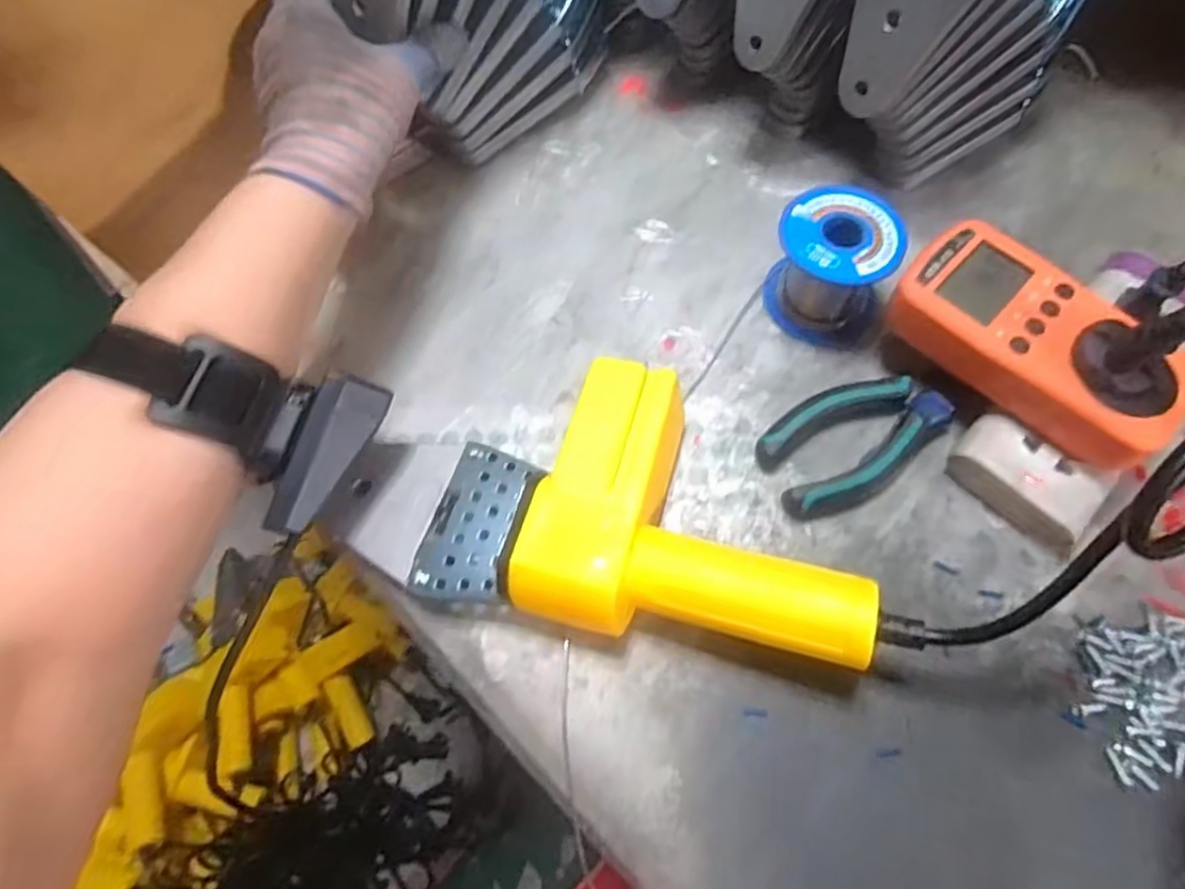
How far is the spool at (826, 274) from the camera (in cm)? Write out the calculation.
Opposite edges: (835, 184), (835, 345)
True size: about 8.9 cm
Apparent size = 345 - 184 = 161 px
Focal length: about 660 px
Distance = focal length * true size / apparent size = 660 * 8.9 / 161 = 36.5 cm
